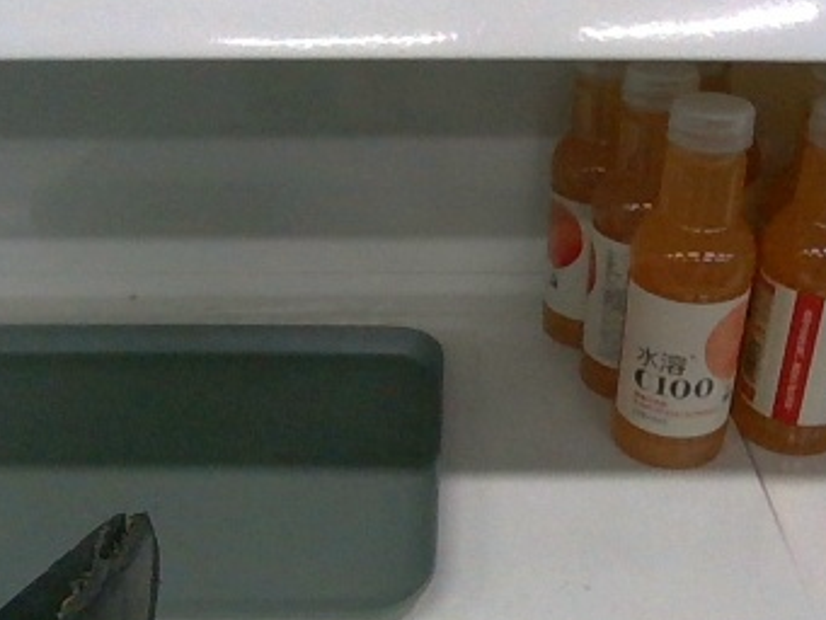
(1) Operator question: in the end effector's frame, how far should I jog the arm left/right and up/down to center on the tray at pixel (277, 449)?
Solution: The in-plane displacement from the gripper axis to the tray at pixel (277, 449) amounts to 111 mm left and 258 mm down.
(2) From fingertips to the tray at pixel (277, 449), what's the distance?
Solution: The tray at pixel (277, 449) is located 447 mm from the end effector's fingertips.
